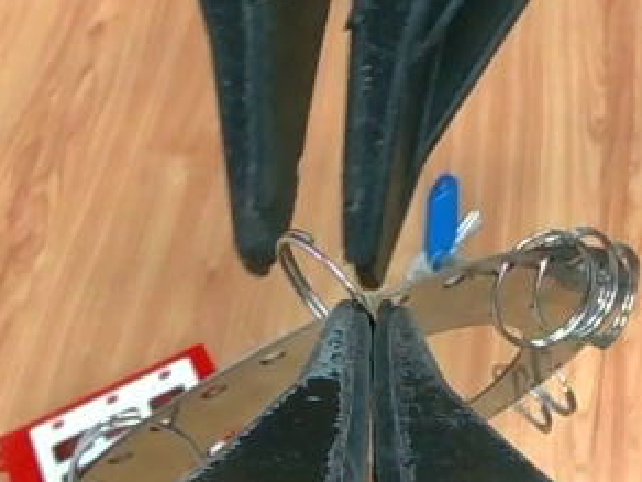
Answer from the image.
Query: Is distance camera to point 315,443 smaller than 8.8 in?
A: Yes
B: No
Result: A
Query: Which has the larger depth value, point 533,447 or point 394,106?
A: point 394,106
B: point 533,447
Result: B
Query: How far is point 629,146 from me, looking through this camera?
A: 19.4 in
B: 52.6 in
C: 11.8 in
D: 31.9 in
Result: A
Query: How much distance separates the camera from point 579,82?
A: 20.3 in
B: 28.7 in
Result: A
